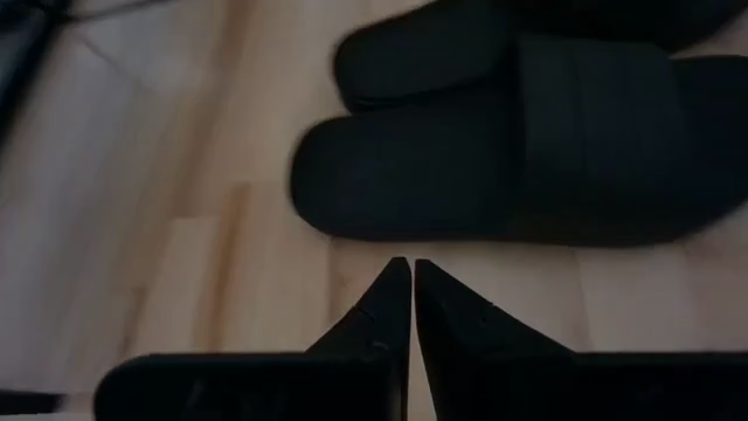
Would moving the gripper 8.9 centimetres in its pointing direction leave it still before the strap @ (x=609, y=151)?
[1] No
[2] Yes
[1] No

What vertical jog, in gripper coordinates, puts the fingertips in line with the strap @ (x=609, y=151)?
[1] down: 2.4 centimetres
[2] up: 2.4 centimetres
[2] up: 2.4 centimetres

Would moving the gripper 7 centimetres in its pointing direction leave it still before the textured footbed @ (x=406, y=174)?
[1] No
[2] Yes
[2] Yes

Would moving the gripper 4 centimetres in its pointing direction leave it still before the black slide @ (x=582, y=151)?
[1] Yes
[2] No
[1] Yes

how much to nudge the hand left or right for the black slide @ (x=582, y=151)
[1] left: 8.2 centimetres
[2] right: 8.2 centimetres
[2] right: 8.2 centimetres

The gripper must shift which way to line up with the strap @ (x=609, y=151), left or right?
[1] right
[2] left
[1] right

